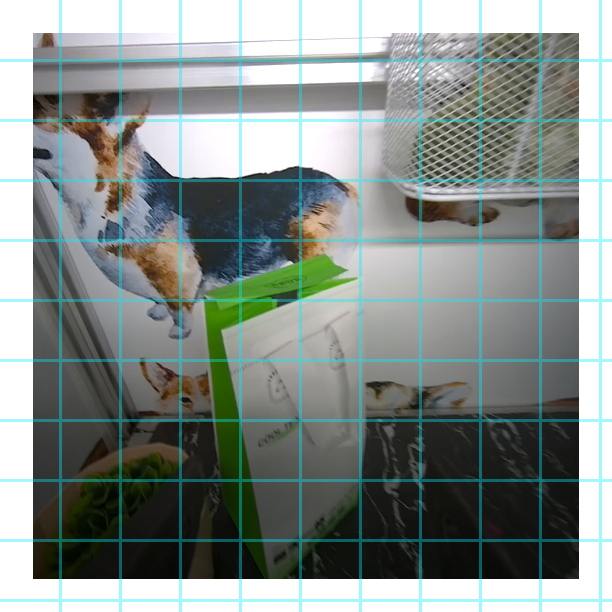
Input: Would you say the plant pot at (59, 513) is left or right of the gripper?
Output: Left
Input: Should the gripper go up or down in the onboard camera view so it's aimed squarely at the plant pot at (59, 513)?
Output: Down
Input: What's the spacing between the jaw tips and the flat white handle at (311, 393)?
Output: 123 millimetres
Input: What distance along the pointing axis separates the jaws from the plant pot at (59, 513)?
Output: 87 millimetres
